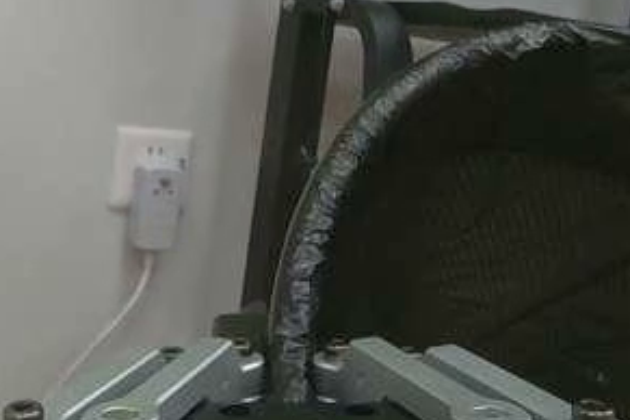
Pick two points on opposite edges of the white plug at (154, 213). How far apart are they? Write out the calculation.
Real size: about 8.3 cm
Opposite edges: (149, 249), (161, 167)
Apparent size = sqrt((161 - 149)^2 + (249 - 167)^2) = 83 px
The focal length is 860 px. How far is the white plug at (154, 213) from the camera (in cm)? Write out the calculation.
Distance from the camera = focal length * real size / apparent size = 860 * 8.3 / 83 = 86.0 cm
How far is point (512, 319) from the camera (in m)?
0.273
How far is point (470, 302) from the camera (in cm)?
27.0
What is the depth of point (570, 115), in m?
0.258
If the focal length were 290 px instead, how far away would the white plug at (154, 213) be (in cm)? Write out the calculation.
Distance from the camera = focal length * real size / apparent size = 290 * 8.3 / 83 = 29.0 cm
